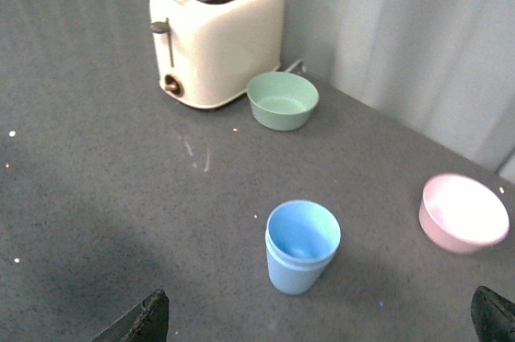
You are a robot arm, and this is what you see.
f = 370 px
(1) narrower than 60mm, the pink bowl at pixel (463, 212)? (Y/N)
Solution: N
